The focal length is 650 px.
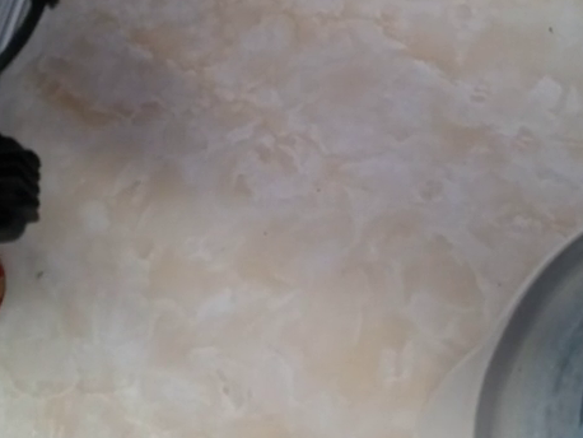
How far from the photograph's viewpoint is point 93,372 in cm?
27.6

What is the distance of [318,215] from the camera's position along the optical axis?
28.1 centimetres

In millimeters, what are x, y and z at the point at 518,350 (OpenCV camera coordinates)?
(83, 49, 227)

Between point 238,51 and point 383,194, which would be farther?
point 238,51

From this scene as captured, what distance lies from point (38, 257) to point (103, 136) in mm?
68

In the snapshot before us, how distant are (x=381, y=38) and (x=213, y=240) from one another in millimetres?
126

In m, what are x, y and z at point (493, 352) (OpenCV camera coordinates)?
(0.071, 0.047, 0.220)

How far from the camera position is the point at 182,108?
0.315 meters

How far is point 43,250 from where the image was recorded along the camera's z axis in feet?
0.993

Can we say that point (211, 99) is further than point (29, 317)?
Yes

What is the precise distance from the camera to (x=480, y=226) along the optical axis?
0.265 metres

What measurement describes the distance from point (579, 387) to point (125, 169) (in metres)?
0.223

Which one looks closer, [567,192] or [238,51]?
[567,192]

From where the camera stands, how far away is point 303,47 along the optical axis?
31.4cm

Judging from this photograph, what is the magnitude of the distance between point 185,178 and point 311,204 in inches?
2.44

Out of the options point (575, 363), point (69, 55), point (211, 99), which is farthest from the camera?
point (69, 55)

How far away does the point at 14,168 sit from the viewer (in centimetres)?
19.6

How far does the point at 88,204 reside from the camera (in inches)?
12.07

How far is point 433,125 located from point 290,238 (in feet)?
0.267

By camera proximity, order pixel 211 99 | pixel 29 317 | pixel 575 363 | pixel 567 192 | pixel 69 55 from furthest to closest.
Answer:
1. pixel 69 55
2. pixel 211 99
3. pixel 29 317
4. pixel 567 192
5. pixel 575 363

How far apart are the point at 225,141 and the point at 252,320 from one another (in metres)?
0.086

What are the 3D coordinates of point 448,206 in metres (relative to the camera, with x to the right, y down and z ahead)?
(0.067, -0.005, 0.270)

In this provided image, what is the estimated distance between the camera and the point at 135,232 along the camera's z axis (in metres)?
0.296
